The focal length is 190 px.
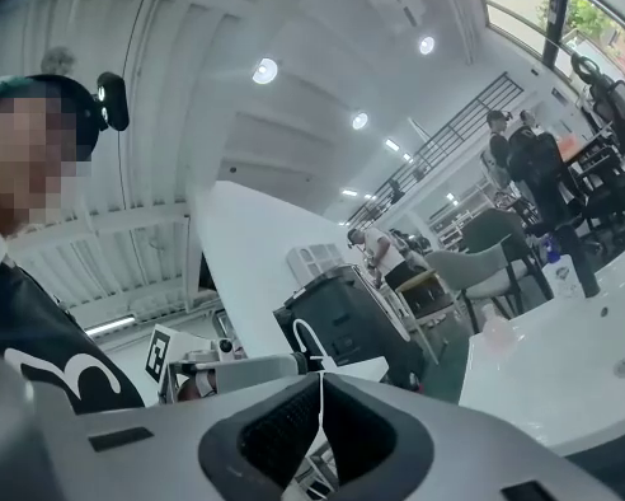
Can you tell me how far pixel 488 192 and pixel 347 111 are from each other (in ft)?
15.623

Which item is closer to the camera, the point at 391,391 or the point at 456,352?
the point at 391,391

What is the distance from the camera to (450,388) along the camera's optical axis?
0.818 metres

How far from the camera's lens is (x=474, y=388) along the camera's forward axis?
252mm

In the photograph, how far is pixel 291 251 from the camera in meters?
2.879

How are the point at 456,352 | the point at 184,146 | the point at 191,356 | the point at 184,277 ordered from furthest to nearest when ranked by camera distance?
the point at 184,277 > the point at 184,146 > the point at 456,352 > the point at 191,356

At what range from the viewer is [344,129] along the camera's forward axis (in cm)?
571.5

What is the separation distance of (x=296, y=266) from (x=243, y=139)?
160.43 inches

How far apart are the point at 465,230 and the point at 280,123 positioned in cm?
532.6

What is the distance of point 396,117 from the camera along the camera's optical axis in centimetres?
579.1

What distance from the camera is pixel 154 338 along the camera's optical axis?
6.96 inches

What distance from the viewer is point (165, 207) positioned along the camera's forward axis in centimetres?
183.0

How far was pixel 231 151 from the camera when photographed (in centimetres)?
486.8

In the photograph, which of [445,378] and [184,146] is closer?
[445,378]

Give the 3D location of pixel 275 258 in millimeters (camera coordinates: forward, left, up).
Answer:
(2860, 564, -118)

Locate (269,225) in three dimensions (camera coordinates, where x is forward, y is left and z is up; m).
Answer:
(3.256, 0.723, 0.429)

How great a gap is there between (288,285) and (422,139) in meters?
7.070

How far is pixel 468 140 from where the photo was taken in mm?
4221

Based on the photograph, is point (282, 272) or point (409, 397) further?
point (282, 272)

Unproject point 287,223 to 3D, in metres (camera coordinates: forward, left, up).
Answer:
(3.571, 0.459, 0.511)

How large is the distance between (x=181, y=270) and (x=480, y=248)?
3843 millimetres

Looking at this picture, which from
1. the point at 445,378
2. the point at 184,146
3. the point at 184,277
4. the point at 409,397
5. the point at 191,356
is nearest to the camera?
the point at 409,397

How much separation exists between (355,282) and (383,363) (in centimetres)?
69.9
